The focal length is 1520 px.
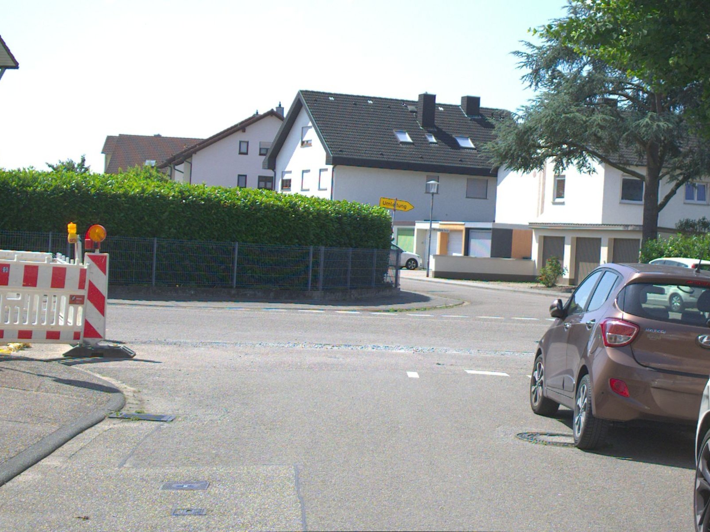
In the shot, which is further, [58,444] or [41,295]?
[41,295]

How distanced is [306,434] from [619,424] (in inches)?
97.0

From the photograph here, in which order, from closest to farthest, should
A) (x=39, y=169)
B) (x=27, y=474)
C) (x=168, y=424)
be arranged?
(x=27, y=474), (x=168, y=424), (x=39, y=169)

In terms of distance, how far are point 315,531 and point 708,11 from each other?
10138mm

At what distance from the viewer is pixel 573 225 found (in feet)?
220

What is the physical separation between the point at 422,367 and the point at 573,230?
162 feet

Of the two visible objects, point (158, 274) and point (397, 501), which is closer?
point (397, 501)

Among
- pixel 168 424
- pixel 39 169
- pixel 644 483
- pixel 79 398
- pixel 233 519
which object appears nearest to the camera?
pixel 233 519

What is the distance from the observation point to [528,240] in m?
73.6

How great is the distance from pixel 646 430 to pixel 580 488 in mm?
2320

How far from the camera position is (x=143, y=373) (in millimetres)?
16838

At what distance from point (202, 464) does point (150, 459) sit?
1.58 feet

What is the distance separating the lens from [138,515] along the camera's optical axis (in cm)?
854

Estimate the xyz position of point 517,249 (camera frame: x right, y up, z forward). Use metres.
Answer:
(7.84, 0.81, 73.29)

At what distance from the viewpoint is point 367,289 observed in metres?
38.6

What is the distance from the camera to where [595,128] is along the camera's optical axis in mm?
56204

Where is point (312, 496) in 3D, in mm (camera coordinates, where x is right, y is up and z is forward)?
(-254, -1356, 9013)

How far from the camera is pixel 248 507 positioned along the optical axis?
8.72 m

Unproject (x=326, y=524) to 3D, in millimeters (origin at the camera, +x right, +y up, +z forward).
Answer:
(-155, -1383, 8188)

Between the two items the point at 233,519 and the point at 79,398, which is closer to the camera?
the point at 233,519

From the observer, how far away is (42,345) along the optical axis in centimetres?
1889

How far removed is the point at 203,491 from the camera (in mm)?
9294

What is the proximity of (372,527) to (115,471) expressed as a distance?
8.17 feet
